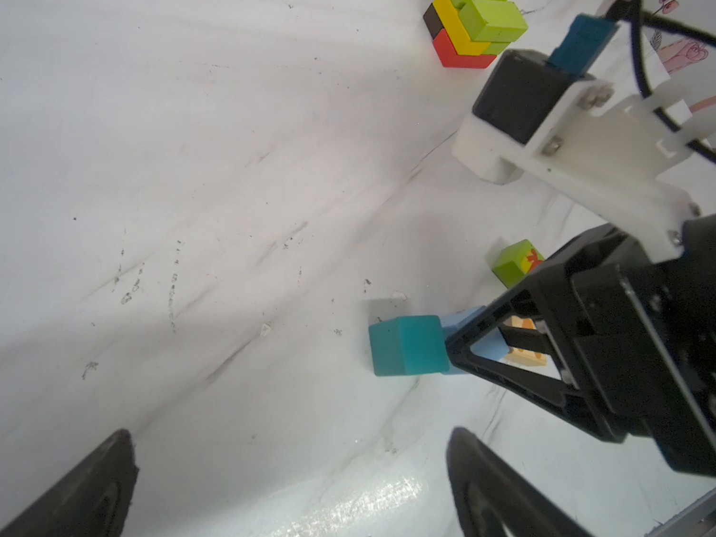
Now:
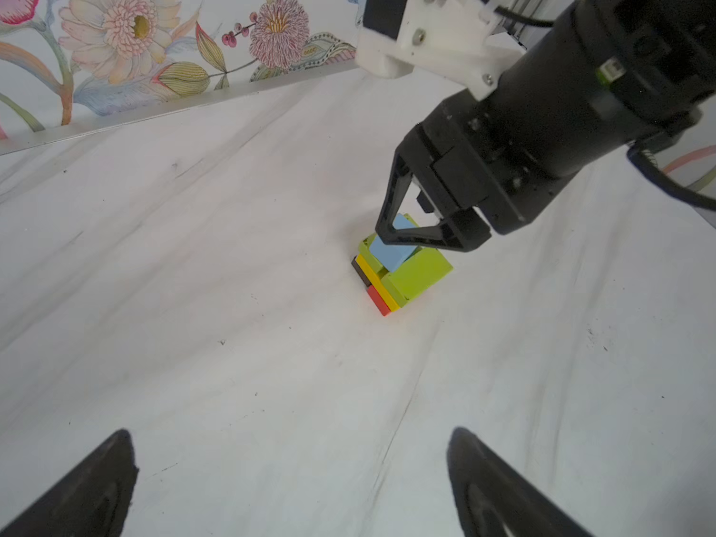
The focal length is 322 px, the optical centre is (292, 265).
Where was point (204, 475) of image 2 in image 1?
[254, 88]
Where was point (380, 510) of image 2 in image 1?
[413, 189]
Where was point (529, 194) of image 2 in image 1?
moved
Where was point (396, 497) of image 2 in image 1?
[428, 188]
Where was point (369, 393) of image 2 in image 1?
[420, 110]
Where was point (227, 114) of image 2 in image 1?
out of view
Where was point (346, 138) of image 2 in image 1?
out of view
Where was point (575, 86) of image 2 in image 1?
moved
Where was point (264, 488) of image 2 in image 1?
[310, 125]
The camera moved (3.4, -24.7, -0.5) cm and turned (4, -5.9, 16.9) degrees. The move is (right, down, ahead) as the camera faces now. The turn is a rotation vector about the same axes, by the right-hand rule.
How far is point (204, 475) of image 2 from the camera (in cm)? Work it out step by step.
Same point in image 1: (254, 88)
Lens distortion: small, but non-square pixels can throw off triangulation
Estimated depth ≈ 25.0 cm
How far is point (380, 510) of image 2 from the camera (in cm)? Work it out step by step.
Same point in image 1: (413, 189)
Lens distortion: small, but non-square pixels can throw off triangulation
Estimated depth ≈ 25.1 cm
